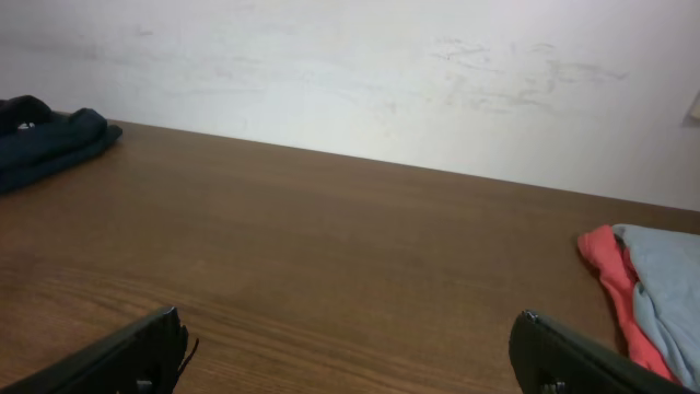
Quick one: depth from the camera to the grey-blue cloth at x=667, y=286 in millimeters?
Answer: 340 mm.
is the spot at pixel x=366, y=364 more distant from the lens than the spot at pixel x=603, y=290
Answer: Nope.
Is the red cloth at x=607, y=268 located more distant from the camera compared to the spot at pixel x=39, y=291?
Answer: Yep.
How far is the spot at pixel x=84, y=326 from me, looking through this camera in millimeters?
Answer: 288 mm.
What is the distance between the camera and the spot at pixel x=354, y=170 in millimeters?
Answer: 589 mm.
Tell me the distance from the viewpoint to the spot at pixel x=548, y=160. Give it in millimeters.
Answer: 563 mm.
